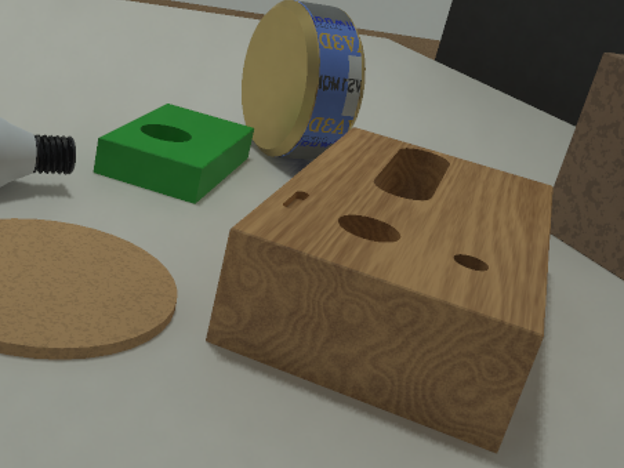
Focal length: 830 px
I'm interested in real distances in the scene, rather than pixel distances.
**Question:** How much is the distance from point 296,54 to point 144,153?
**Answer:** about 4.2 in

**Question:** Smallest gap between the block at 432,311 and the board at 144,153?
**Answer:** about 2.0 in

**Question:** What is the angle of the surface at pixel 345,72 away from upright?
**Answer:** about 23°

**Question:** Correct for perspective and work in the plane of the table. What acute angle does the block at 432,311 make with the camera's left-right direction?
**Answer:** about 74°

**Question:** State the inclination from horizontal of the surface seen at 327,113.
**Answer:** about 83°

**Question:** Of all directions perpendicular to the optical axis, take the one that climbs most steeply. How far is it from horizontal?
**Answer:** about 68°

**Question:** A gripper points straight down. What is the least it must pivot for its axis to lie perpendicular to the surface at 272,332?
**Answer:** about 90°

